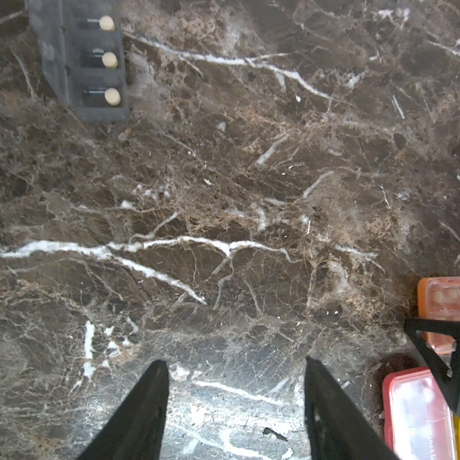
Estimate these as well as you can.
A horizontal line sweeps down the photo from the top edge. Which of the dark pillbox at (86, 59) or the orange pillbox at (448, 307) does it touch first?
=> the dark pillbox
Taking the top-left corner as the origin, which would have the minimum y pixel coordinate, the orange pillbox at (448, 307) or the dark pillbox at (86, 59)?
=> the dark pillbox
Would tapping the dark pillbox at (86, 59) from the right move it closer to the middle of the image?
=> no
If something were placed exactly halfway between the dark pillbox at (86, 59) and the orange pillbox at (448, 307), would it appear to the right of the dark pillbox at (86, 59)?
=> yes
